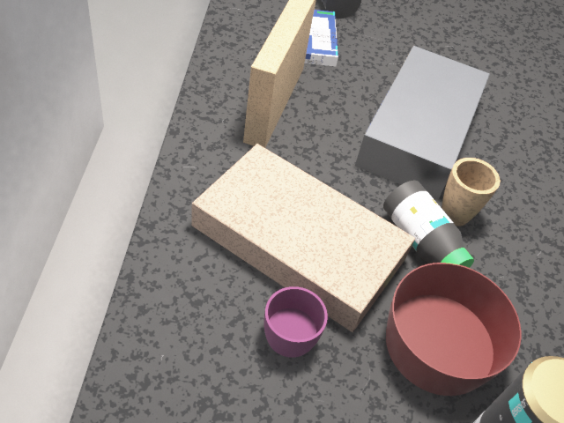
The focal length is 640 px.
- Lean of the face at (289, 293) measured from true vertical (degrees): 3 deg
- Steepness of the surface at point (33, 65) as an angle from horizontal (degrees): 90 deg
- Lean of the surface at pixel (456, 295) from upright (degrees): 10 deg
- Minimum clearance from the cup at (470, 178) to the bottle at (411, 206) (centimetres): 1.3 cm
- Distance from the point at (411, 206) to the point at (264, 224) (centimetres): 14.3 cm
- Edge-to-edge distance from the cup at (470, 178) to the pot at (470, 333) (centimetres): 7.8 cm
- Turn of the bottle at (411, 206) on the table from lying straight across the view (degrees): 61 deg
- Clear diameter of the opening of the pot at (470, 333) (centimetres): 10.6 cm
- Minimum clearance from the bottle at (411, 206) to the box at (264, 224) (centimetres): 0.5 cm
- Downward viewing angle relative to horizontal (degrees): 51 deg
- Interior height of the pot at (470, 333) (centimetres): 4.4 cm
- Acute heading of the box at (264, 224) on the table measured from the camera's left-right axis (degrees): 35 deg
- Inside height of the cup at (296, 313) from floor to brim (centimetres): 2.8 cm
